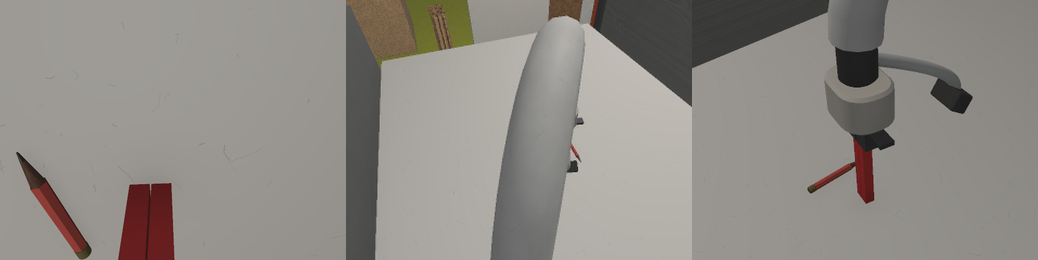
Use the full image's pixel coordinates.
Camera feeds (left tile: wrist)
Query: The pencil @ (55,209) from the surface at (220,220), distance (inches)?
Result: About 3.8 in
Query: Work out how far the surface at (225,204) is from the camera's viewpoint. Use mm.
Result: About 155 mm
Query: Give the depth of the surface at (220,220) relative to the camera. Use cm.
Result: About 16.3 cm
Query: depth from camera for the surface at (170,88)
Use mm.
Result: About 114 mm
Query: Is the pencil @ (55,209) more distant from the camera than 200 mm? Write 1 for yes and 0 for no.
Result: 0
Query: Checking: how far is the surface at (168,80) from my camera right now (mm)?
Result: About 112 mm
